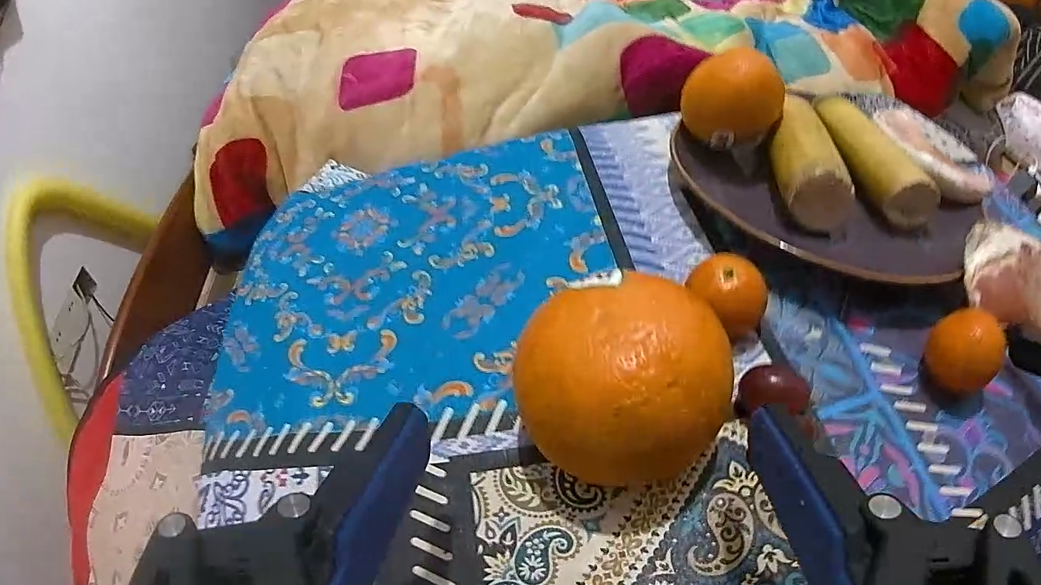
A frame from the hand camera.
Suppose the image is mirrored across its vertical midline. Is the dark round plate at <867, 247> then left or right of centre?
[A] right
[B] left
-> B
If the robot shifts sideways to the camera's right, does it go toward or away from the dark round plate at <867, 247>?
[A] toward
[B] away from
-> A
